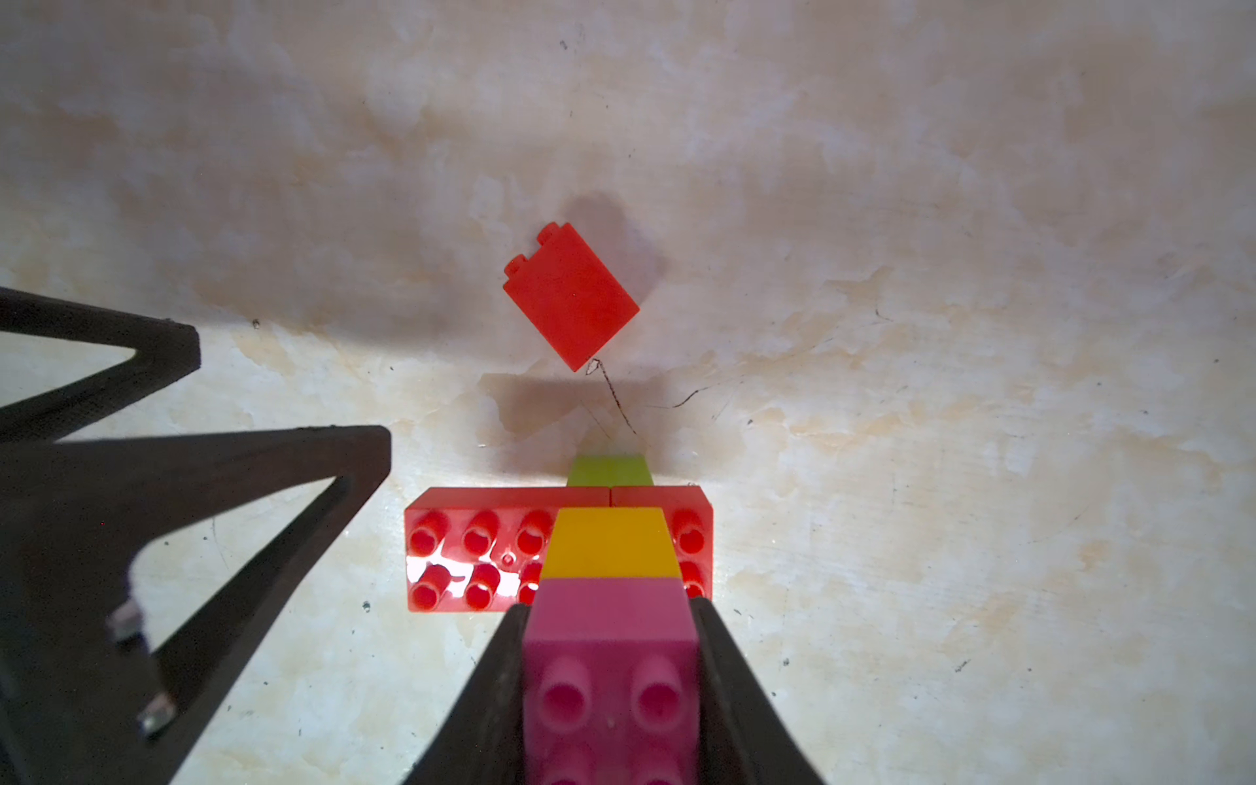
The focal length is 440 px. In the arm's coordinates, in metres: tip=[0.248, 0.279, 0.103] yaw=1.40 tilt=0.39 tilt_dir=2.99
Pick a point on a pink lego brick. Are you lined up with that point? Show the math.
Pink lego brick: pixel (611, 672)
Where the gripper would land: (614, 628)
Gap right in the picture ~ -0.001 m
Gap up in the picture ~ 0.003 m
Picture right, in the arm's axes = (cos(yaw), sin(yaw)) = (cos(1.40), sin(1.40)) = (0.170, 0.985)
Picture up, in the arm's axes = (-sin(yaw), cos(yaw)) = (-0.985, 0.170)
Move = gap right * picture right + gap up * picture up = -0.001 * (0.170, 0.985) + 0.003 * (-0.985, 0.170) = (-0.003, 0.000) m
Goal = tip + move = (0.248, 0.279) + (-0.003, 0.000) = (0.245, 0.279) m
Distance to move = sqrt((-0.003)**2 + 0.000**2) = 0.003 m
Lined up (within 0.02 m)? 0.003 < 0.02, so yes
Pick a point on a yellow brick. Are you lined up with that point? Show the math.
Yellow brick: pixel (611, 543)
Where the gripper would land: (614, 628)
Gap right in the picture ~ -0.001 m
Gap up in the picture ~ 0.011 m
Picture right, in the arm's axes = (cos(yaw), sin(yaw)) = (cos(1.40), sin(1.40)) = (0.170, 0.985)
Picture up, in the arm's axes = (-sin(yaw), cos(yaw)) = (-0.985, 0.170)
Move = gap right * picture right + gap up * picture up = -0.001 * (0.170, 0.985) + 0.011 * (-0.985, 0.170) = (-0.011, 0.001) m
Goal = tip + move = (0.248, 0.279) + (-0.011, 0.001) = (0.237, 0.280) m
Distance to move = sqrt((-0.011)**2 + 0.001**2) = 0.011 m
Lined up (within 0.02 m)? 0.011 < 0.02, so yes
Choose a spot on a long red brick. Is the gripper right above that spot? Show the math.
Long red brick: pixel (475, 551)
Where the gripper would land: (614, 628)
Gap right in the picture ~ -0.043 m
Gap up in the picture ~ -0.002 m
Picture right, in the arm's axes = (cos(yaw), sin(yaw)) = (cos(1.40), sin(1.40)) = (0.170, 0.985)
Picture up, in the arm's axes = (-sin(yaw), cos(yaw)) = (-0.985, 0.170)
Move = gap right * picture right + gap up * picture up = -0.043 * (0.170, 0.985) + (-0.002) * (-0.985, 0.170) = (-0.005, -0.043) m
Goal = tip + move = (0.248, 0.279) + (-0.005, -0.043) = (0.243, 0.236) m
Distance to move = sqrt((-0.005)**2 + (-0.043)**2) = 0.043 m
Lined up (within 0.02 m)? 0.043 >= 0.02, so no
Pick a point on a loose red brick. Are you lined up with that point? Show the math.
Loose red brick: pixel (570, 306)
Where the gripper would land: (614, 628)
Gap right in the picture ~ -0.017 m
Gap up in the picture ~ 0.069 m
Picture right, in the arm's axes = (cos(yaw), sin(yaw)) = (cos(1.40), sin(1.40)) = (0.170, 0.985)
Picture up, in the arm's axes = (-sin(yaw), cos(yaw)) = (-0.985, 0.170)
Move = gap right * picture right + gap up * picture up = -0.017 * (0.170, 0.985) + 0.069 * (-0.985, 0.170) = (-0.071, -0.005) m
Goal = tip + move = (0.248, 0.279) + (-0.071, -0.005) = (0.177, 0.274) m
Distance to move = sqrt((-0.071)**2 + (-0.005)**2) = 0.071 m
Lined up (within 0.02 m)? 0.071 >= 0.02, so no
